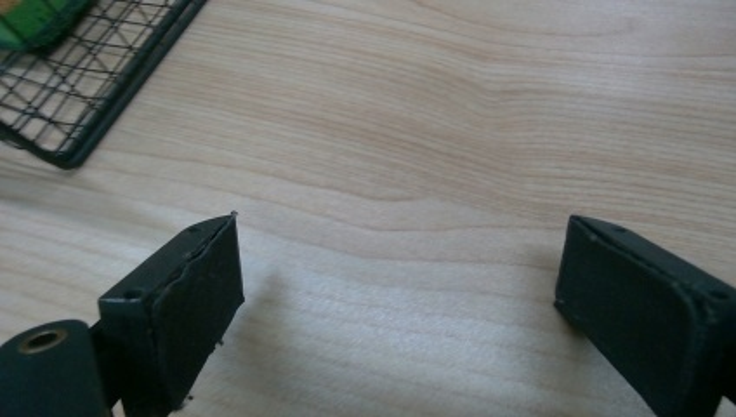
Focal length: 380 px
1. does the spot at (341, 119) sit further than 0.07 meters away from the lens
yes
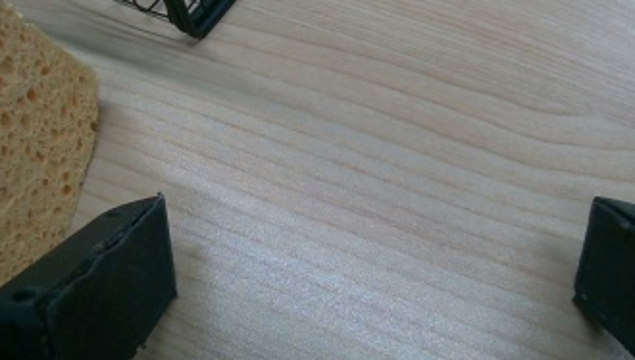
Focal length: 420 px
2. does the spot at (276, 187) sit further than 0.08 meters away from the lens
yes
